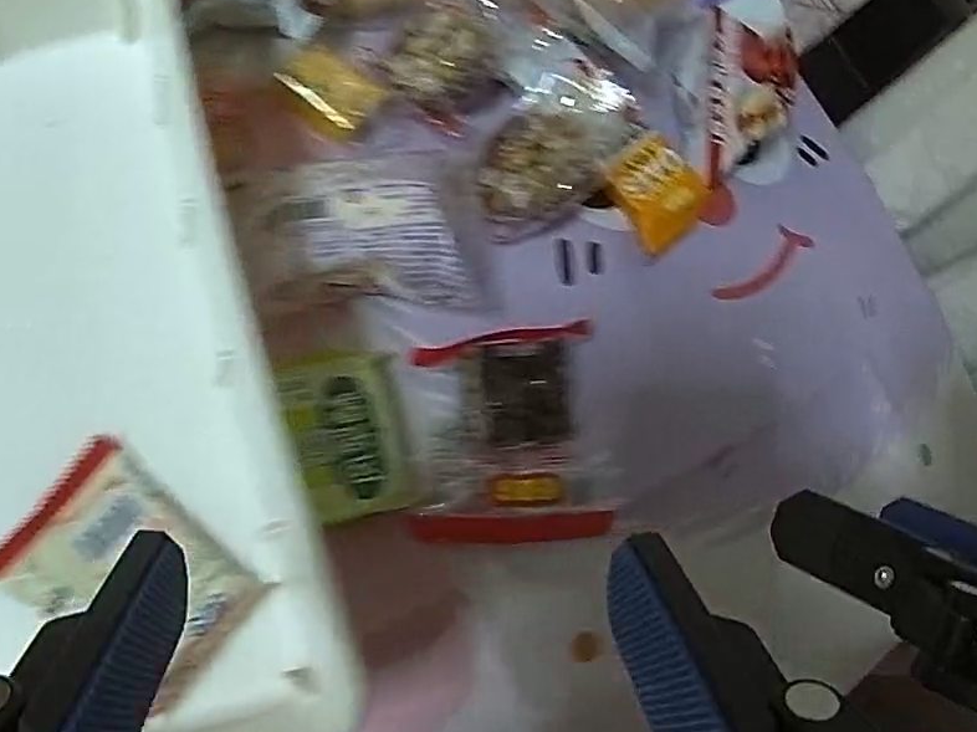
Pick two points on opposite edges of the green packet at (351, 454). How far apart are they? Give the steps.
True size ≈ 6.0 cm
Opposite edges: (327, 354), (366, 515)
Size in pixels = √((366 − 327)² + (515 − 354)²) = 166 px
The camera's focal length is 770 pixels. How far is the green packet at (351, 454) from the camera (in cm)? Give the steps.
Distance from the camera = focal length × true size / size in pixels = 770 × 6.0 / 166 = 27.8 cm
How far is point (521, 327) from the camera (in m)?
0.317
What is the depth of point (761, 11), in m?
0.325
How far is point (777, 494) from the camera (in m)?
0.317
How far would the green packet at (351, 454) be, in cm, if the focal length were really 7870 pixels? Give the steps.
Distance from the camera = focal length × true size / size in pixels = 7870 × 6.0 / 166 = 284.5 cm
